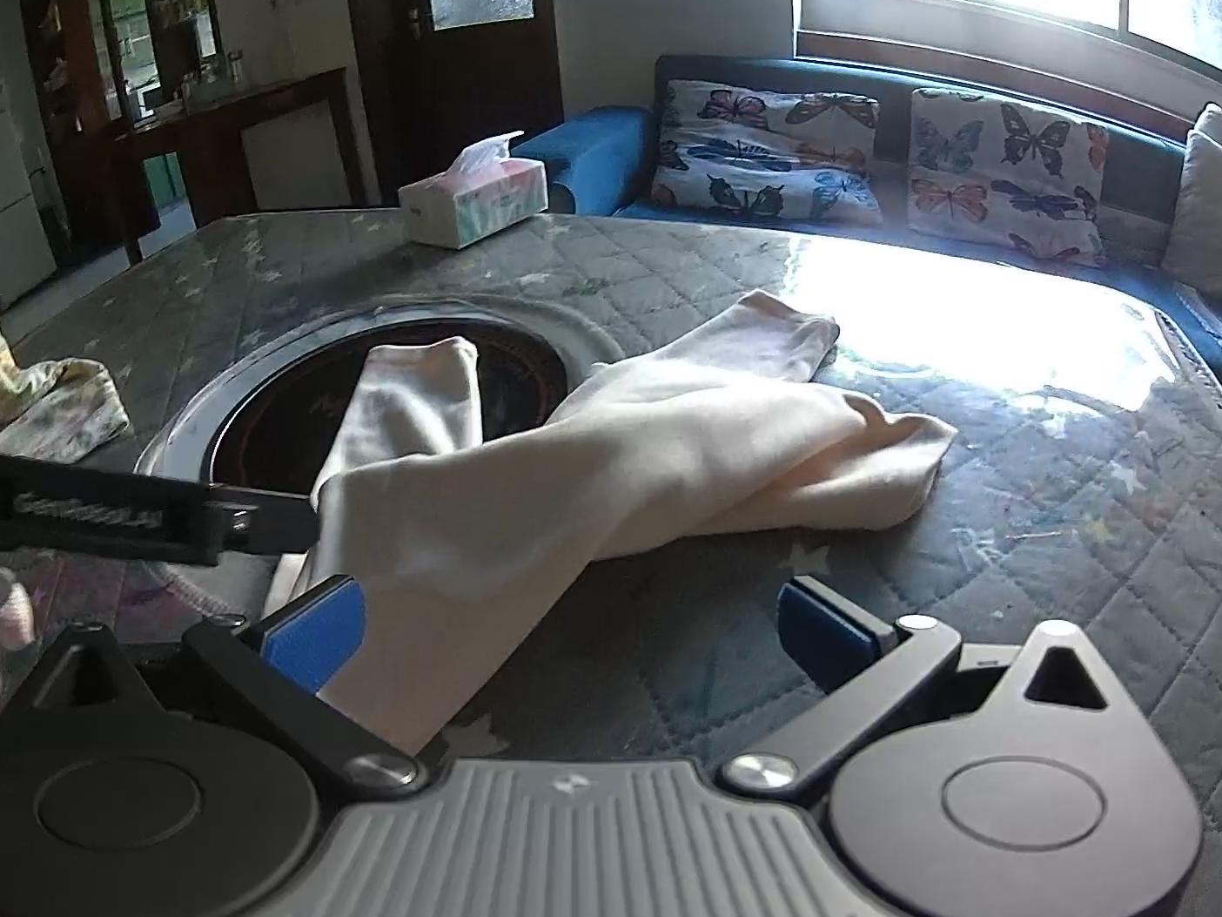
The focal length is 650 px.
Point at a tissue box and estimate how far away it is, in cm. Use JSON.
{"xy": [452, 209], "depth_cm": 55.4}
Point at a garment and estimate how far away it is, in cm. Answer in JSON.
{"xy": [462, 536], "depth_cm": 20.1}
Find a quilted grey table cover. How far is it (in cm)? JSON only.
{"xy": [1100, 492], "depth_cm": 26.4}
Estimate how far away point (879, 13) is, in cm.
191.7
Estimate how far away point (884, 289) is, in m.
0.462
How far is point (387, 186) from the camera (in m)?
2.497
